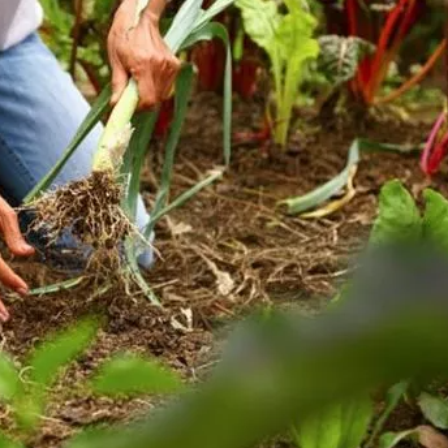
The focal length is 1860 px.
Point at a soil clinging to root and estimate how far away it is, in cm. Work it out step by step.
Location: (89, 219)
Endpoints: (59, 188), (121, 259)
Span in the image = √((121 − 59)² + (259 − 188)²) = 94 px
True span ≈ 8.5 cm
Depth = focal length × true span / span in the image = 1860 × 8.5 / 94 = 168.2 cm
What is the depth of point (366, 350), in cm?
75.8
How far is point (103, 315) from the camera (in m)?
1.70
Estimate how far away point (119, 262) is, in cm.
170.7
